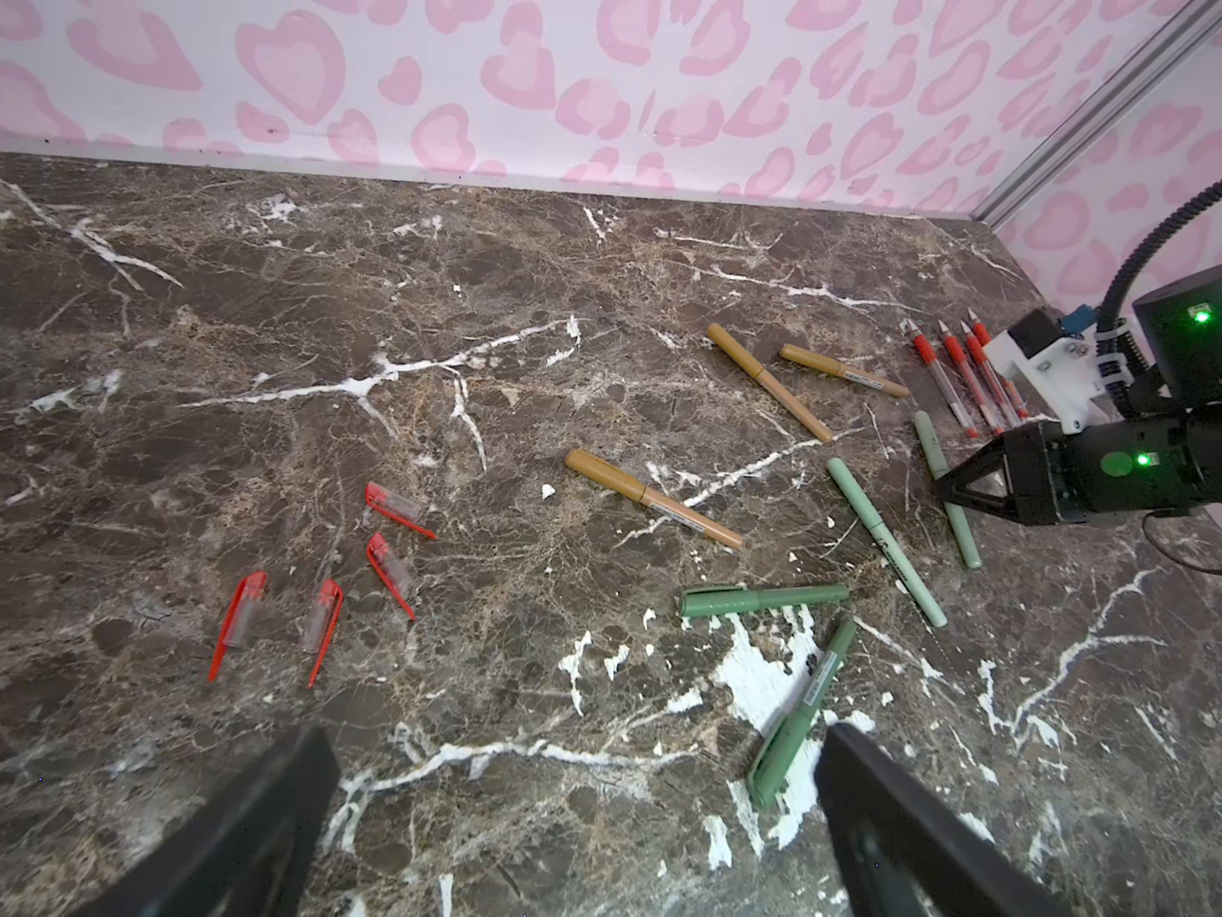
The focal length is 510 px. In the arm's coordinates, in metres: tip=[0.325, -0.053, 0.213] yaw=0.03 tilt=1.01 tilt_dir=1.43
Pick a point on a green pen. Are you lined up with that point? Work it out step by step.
Green pen: at (784, 743)
Going straight down, the gripper lands at: (458, 770)
Error right in the image ≈ 0.190 m
Error up in the image ≈ 0.012 m
Image right, in the arm's axes = (cos(yaw), sin(yaw)) = (cos(0.03), sin(0.03)) = (1.000, 0.030)
Image up, in the arm's axes = (-sin(yaw), cos(yaw)) = (-0.030, 1.000)
Move = error right * image right + error up * image up = 0.190 * (1.000, 0.030) + 0.012 * (-0.030, 1.000) = (0.190, 0.018) m
Goal = tip + move = (0.325, -0.053) + (0.190, 0.018) = (0.515, -0.035) m
Length of the move = sqrt(0.190^2 + 0.018^2) = 0.191 m
Lined up (within 0.02 m)? 0.191 >= 0.02, so no
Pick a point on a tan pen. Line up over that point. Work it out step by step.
Tan pen: at (591, 466)
Going straight down, the gripper lands at: (458, 770)
Error right in the image ≈ 0.071 m
Error up in the image ≈ 0.171 m
Image right, in the arm's axes = (cos(yaw), sin(yaw)) = (cos(0.03), sin(0.03)) = (1.000, 0.030)
Image up, in the arm's axes = (-sin(yaw), cos(yaw)) = (-0.030, 1.000)
Move = error right * image right + error up * image up = 0.071 * (1.000, 0.030) + 0.171 * (-0.030, 1.000) = (0.066, 0.173) m
Goal = tip + move = (0.325, -0.053) + (0.066, 0.173) = (0.391, 0.120) m
Length of the move = sqrt(0.066^2 + 0.173^2) = 0.185 m
Already lined up (within 0.02 m)? 0.185 >= 0.02, so no
